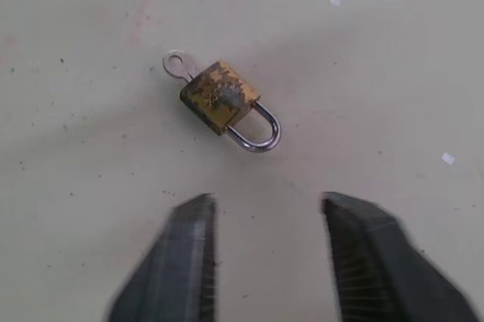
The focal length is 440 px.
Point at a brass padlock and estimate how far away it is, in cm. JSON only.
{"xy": [216, 93], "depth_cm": 16.3}
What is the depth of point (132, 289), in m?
0.068
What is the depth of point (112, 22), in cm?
17.9
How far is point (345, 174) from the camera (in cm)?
17.1
